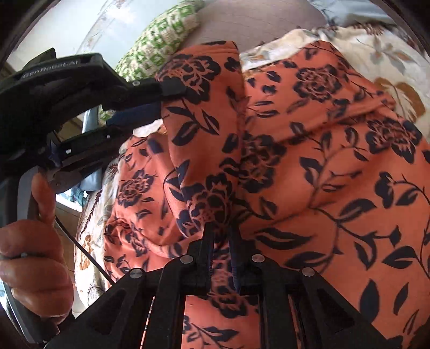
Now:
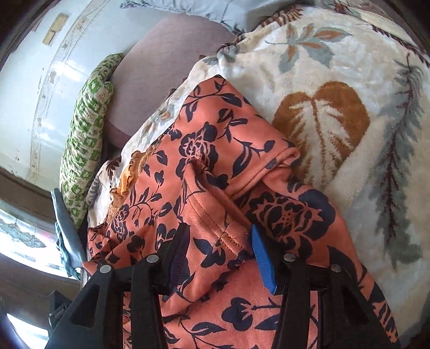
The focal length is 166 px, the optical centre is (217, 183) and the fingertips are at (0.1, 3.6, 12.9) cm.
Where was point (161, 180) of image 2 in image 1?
[272, 91]
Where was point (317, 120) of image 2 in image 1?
[398, 98]
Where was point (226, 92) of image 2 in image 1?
[339, 55]
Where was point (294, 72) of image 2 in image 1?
[380, 67]
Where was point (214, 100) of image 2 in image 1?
[332, 55]
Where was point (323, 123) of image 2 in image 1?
[402, 101]
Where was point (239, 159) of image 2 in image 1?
[357, 95]
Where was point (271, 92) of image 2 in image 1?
[366, 71]
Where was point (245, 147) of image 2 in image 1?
[361, 89]
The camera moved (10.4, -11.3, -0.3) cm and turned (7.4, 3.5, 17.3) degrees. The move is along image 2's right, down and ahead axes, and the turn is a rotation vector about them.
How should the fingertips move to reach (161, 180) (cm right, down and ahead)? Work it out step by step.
Same point in image 1: (272, 91)
Lens distortion: too large to triangulate
Estimated depth: about 22.0 cm
Right of the camera: about -7.9 cm
Down from the camera: about -0.5 cm
From the fingertips = (right, down, depth) - fingertips = (-7.9, -0.5, 22.0) - (0.1, 3.6, 12.9) = (-8.0, -4.1, 9.1) cm
Between the fingers? no
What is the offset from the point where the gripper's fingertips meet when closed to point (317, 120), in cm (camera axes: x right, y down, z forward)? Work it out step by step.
Same point in image 1: (398, 98)
Lens distortion: too large to triangulate
Estimated depth: about 12.8 cm
Right of the camera: about 9.5 cm
Down from the camera: about -6.0 cm
From the fingertips = (right, down, depth) - fingertips = (9.5, -6.0, 12.8) - (0.1, 3.6, 12.9) = (9.4, -9.6, -0.1) cm
Between the fingers? no
